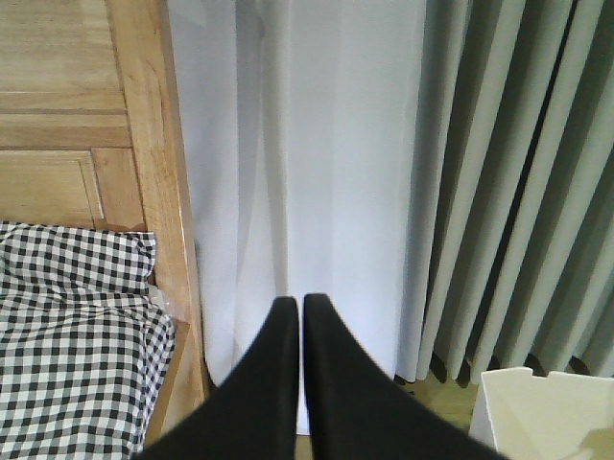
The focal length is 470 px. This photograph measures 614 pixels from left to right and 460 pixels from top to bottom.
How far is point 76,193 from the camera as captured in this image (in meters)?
0.759

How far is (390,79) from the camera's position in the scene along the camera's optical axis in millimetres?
784

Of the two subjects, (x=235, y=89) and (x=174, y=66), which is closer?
(x=174, y=66)

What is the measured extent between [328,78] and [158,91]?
274 millimetres

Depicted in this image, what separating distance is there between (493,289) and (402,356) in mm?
274

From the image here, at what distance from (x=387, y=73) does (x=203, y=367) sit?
0.661 metres

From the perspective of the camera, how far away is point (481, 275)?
108.5 cm

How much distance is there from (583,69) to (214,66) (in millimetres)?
710

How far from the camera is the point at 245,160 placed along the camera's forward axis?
0.866 m

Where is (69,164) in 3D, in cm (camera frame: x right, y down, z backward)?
(-34.9, -6.9, -73.6)

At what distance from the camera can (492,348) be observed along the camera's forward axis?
3.878ft

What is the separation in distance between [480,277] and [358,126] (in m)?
0.506

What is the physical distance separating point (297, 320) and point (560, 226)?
1.090m

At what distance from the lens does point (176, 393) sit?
771 mm

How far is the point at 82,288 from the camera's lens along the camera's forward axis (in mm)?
739

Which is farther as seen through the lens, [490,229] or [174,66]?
[490,229]

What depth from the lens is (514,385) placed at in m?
0.726

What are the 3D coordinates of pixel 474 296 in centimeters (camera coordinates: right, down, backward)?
(41.4, 20.4, -111.5)

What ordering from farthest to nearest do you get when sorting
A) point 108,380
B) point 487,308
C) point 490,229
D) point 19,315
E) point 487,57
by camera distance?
point 487,308 → point 490,229 → point 487,57 → point 19,315 → point 108,380

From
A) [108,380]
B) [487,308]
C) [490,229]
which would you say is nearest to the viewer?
[108,380]

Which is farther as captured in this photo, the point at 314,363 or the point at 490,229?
the point at 490,229

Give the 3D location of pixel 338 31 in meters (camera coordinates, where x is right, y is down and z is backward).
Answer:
(0.066, -0.283, -0.756)

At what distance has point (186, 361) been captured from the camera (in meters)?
0.851
